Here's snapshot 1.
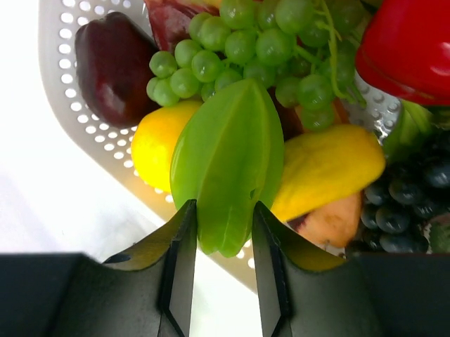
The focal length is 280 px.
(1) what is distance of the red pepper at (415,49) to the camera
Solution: 99 mm
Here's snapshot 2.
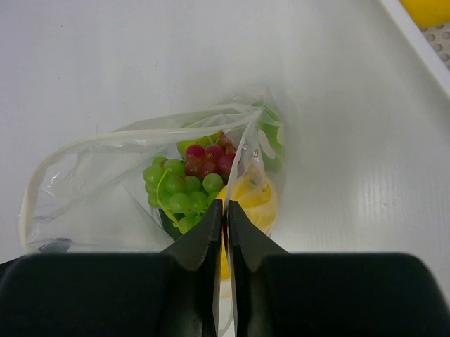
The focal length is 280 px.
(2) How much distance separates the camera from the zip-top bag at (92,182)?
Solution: 446 mm
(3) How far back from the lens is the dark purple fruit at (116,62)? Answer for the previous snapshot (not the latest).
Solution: 199 mm
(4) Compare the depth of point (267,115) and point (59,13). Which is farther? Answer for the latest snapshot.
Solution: point (59,13)
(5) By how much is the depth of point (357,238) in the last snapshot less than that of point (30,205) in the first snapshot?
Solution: 139 mm
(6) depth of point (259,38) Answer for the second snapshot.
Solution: 339 mm
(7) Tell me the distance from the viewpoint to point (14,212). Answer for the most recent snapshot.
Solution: 555 mm
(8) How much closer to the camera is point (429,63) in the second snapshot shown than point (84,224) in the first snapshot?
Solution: 194 mm
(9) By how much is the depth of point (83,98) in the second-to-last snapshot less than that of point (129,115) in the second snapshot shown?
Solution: 201 mm
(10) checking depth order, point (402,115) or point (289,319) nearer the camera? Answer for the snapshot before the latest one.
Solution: point (289,319)
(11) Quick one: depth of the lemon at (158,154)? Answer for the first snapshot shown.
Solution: 187 mm
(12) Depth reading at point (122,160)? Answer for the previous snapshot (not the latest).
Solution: 227 mm
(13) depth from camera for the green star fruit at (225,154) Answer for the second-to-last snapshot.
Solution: 128 mm
